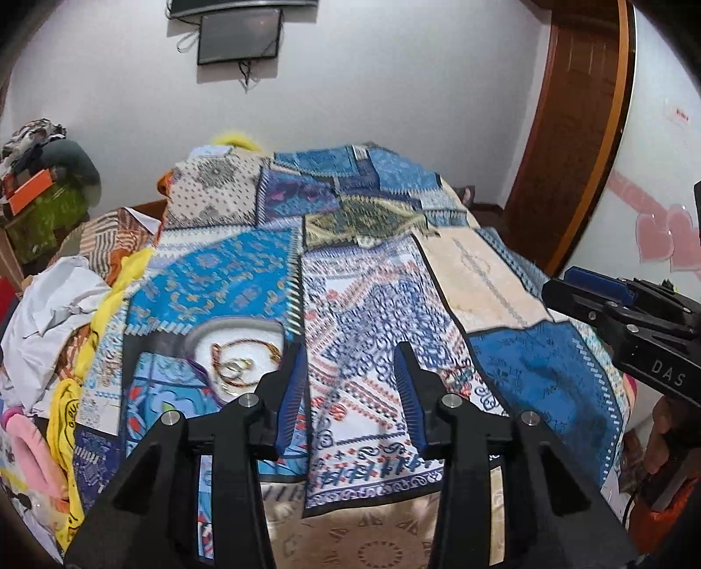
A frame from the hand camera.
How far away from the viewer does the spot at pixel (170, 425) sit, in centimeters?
6 centimeters, roughly.
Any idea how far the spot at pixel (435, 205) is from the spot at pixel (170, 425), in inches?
Estimated: 28 inches.
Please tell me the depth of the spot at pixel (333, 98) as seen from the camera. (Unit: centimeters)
Around 120 centimeters.
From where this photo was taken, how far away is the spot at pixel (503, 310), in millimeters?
Approximately 297 millimeters.
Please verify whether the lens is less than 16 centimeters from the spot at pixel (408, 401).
yes
